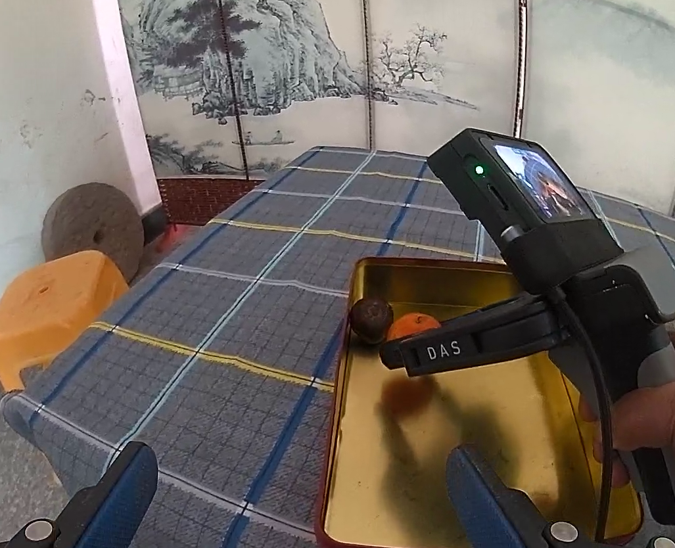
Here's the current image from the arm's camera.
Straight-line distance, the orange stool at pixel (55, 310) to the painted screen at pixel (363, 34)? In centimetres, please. roughly 112.3 cm
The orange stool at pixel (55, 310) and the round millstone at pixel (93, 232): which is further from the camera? the round millstone
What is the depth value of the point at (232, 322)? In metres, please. roughly 0.351 m
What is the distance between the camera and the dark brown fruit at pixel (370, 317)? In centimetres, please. roughly 31.2 cm
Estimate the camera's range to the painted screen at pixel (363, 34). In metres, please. roughly 1.100 m
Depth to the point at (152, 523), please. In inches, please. roughly 7.7 in
